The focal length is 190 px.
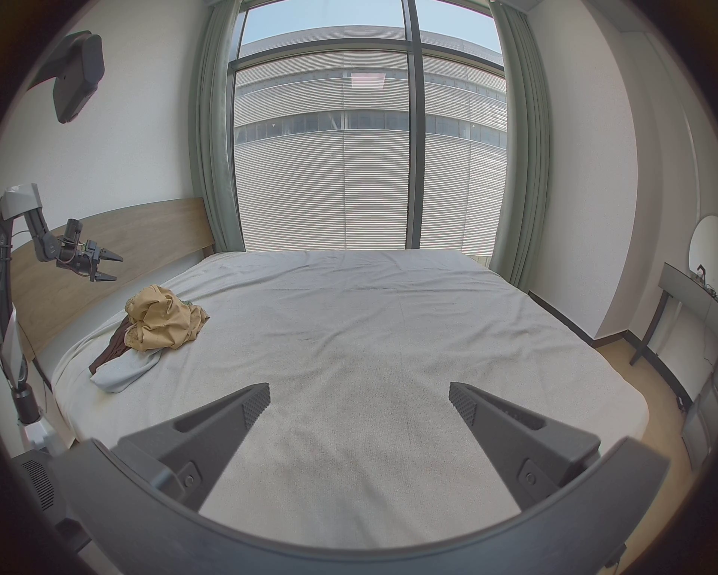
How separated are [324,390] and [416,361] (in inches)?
8.26

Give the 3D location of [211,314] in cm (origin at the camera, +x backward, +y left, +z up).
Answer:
(-60.0, 53.8, -9.6)

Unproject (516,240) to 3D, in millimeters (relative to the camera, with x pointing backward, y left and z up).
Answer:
(-1229, -1233, 368)

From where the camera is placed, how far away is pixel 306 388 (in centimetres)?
36.2

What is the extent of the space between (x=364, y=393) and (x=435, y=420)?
0.14 metres

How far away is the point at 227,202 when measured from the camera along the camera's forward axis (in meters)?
1.21

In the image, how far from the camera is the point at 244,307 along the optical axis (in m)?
0.65

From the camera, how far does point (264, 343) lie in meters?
0.48

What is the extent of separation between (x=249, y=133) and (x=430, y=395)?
192.3cm

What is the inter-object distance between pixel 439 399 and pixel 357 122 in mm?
1658

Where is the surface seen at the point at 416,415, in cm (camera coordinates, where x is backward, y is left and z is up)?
(-29.6, -10.3, -22.4)

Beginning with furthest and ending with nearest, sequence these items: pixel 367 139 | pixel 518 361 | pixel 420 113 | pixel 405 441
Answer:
pixel 367 139, pixel 420 113, pixel 518 361, pixel 405 441

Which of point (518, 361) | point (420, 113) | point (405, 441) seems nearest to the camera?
point (405, 441)

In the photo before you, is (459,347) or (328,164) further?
(328,164)

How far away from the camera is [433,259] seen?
1155 mm

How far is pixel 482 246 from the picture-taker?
1422mm

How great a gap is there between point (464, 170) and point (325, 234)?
117.5cm

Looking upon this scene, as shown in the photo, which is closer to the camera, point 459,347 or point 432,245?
point 459,347

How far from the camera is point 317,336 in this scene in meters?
0.51

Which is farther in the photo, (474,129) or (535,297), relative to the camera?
(535,297)

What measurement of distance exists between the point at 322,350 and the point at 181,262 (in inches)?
53.48

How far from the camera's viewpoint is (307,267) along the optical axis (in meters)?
1.02

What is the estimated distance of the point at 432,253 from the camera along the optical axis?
1272mm
